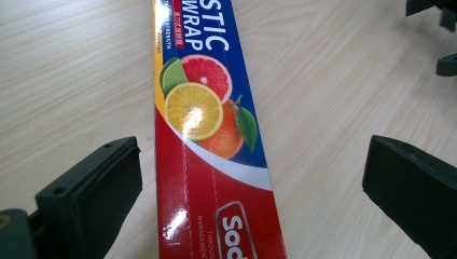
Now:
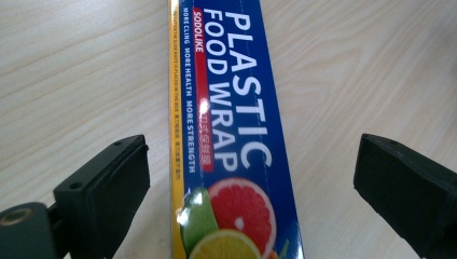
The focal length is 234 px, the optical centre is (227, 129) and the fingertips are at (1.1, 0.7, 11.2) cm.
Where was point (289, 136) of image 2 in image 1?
[254, 70]
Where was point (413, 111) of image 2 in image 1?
[359, 58]
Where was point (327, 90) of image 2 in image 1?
[286, 39]
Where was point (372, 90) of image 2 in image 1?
[325, 41]
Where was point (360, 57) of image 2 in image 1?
[314, 18]
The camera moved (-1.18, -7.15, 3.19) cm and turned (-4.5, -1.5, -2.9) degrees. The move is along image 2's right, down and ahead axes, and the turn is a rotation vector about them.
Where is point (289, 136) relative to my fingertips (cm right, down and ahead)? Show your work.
In image 1: (254, 70)
Lens distortion: small
With the camera's turn undone = (254, 70) rotated by (4.5, 1.5, 2.9) degrees = (264, 51)
Parallax in y = 51 - 136 = -85 px
Pixels from centre = 51 - 129 = -78 px
Depth = (focal length · move down - pixels from centre · move ahead) / parallax = (234 · (-7.15) - (-78) · 3.19) / (-85) = (-1673.1 - (-248.82)) / (-85) = -1424.28 / (-85) = 16.8 cm
Right of the camera = (x - centre x) · depth / focal length = (289 - 227) · 16.8 / 234 = 4.5 cm
Down from the camera = (y - centre y) · depth / focal length = (136 - 129) · 16.8 / 234 = 0.5 cm
Offset = (right, down, depth) - fingertips = (4.5, 0.5, 16.8) - (1.1, 0.7, 11.2) = (3.4, -0.2, 5.6) cm
If I closed now, would that point be between the fingertips? no
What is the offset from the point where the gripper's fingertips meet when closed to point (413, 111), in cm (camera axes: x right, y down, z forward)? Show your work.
In image 1: (359, 58)
Lens distortion: small
With the camera's turn undone = (359, 58) rotated by (4.5, 1.5, 2.9) degrees = (375, 43)
Parallax in y = 43 - 111 = -68 px
Pixels from centre = 43 - 129 = -86 px
Depth = (focal length · move down - pixels from centre · move ahead) / parallax = (234 · (-7.15) - (-86) · 3.19) / (-68) = (-1673.1 - (-274.34)) / (-68) = -1398.76 / (-68) = 20.6 cm
Right of the camera ≈ 16.6 cm
Down from the camera ≈ -1.5 cm
Offset = (right, down, depth) - fingertips = (16.6, -1.5, 20.6) - (1.1, 0.7, 11.2) = (15.5, -2.2, 9.4) cm
If I closed now, would that point be between the fingertips? no
